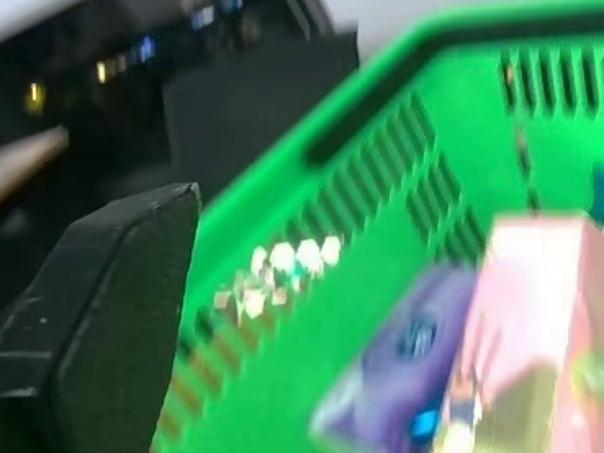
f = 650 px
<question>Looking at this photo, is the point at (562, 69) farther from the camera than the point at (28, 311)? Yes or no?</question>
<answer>Yes.</answer>
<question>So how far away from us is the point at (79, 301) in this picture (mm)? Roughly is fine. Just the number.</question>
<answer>70</answer>
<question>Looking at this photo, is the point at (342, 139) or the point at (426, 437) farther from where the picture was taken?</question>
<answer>point at (342, 139)</answer>
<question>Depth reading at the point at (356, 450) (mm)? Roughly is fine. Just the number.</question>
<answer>286</answer>
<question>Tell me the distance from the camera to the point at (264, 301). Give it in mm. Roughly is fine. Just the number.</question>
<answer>301</answer>
